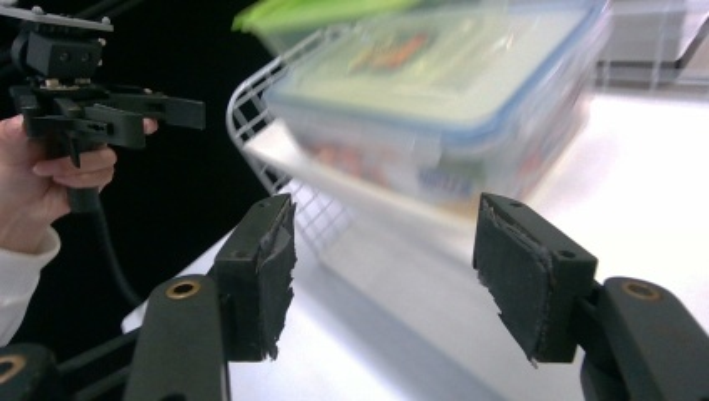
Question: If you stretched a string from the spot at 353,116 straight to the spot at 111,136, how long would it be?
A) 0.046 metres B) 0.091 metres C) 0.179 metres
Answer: C

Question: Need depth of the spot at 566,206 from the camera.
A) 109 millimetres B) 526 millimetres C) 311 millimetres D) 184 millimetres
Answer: D

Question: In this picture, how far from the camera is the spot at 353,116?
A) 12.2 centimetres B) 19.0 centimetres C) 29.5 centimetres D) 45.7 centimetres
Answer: B

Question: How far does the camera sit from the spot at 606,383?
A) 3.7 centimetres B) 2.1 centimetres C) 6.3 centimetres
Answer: C

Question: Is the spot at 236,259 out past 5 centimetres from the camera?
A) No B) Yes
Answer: B

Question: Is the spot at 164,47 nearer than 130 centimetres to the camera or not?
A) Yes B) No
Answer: A

